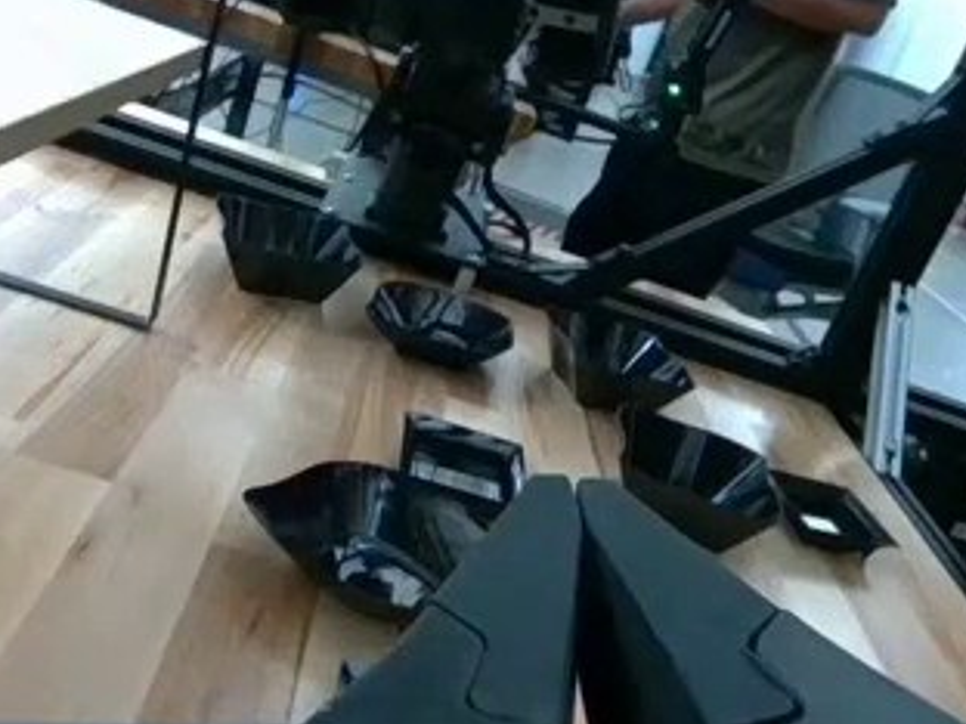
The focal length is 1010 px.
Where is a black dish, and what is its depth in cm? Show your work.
Pixel: (292, 258)
Edge pixels: (225, 240), (356, 267)
Span in pixels = √((356 − 225)² + (267 − 240)²) = 134 px
Actual span ≈ 8.2 cm
Distance = focal length × actual span / span in pixels = 1010 × 8.2 / 134 = 61.8 cm
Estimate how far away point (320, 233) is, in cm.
67.4
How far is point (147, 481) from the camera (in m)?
0.411
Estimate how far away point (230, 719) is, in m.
0.314
